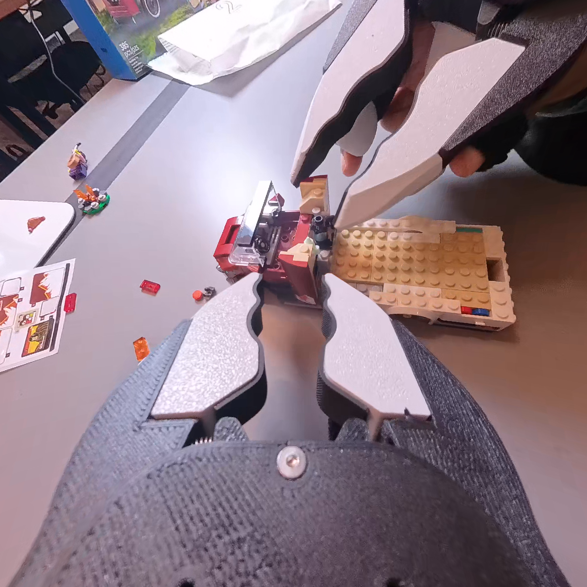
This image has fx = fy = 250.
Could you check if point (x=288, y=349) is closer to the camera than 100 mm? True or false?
False
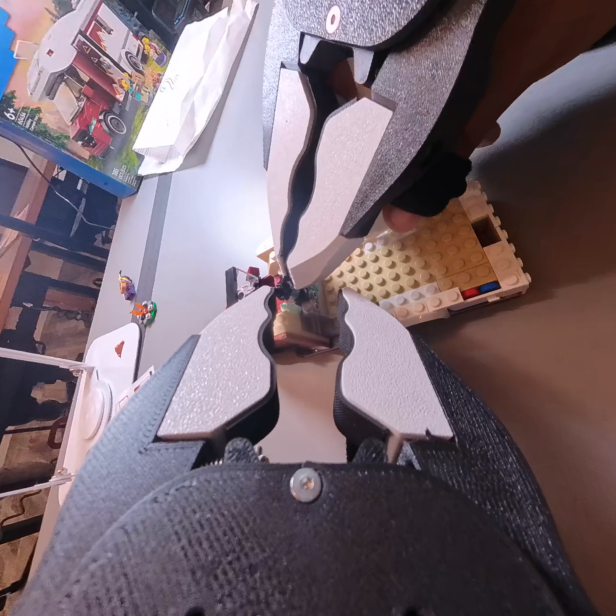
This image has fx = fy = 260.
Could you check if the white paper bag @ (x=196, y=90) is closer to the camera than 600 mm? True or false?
True
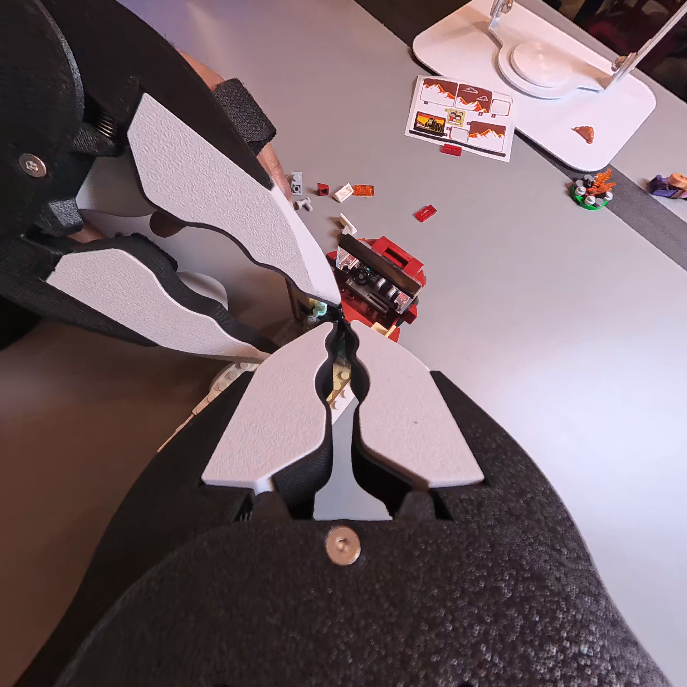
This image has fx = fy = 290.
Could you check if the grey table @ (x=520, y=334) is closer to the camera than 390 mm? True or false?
True
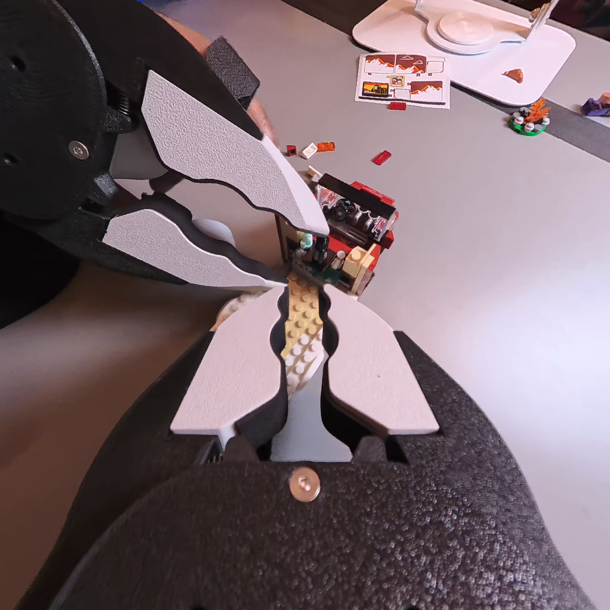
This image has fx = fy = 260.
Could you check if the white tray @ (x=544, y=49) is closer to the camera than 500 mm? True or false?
True
